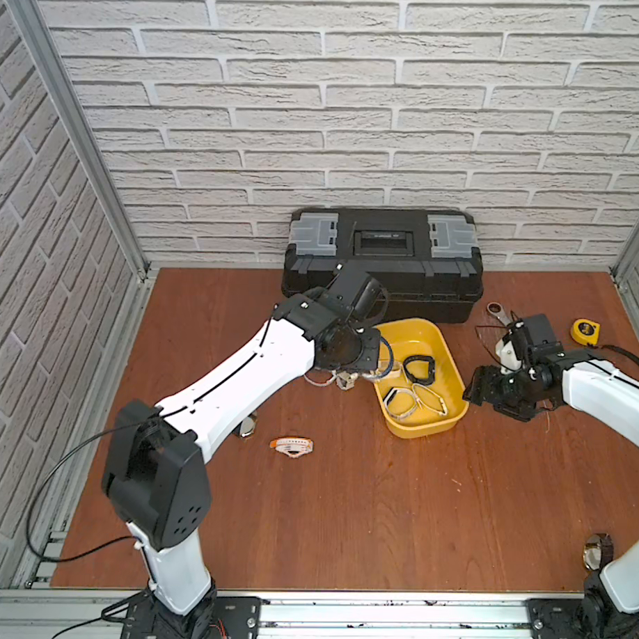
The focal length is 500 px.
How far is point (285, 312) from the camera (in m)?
0.602
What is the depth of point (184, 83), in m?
0.921
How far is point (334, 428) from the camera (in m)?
0.968
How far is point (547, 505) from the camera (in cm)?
87.7
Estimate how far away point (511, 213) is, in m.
1.160
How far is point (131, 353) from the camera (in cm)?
108.0
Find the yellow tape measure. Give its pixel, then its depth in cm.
(587, 333), 108.5 cm
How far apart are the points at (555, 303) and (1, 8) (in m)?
1.178
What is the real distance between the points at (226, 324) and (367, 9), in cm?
67.8
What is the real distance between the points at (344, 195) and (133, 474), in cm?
78.1
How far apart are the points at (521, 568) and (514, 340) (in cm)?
37.4
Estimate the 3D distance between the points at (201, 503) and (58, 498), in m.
0.605
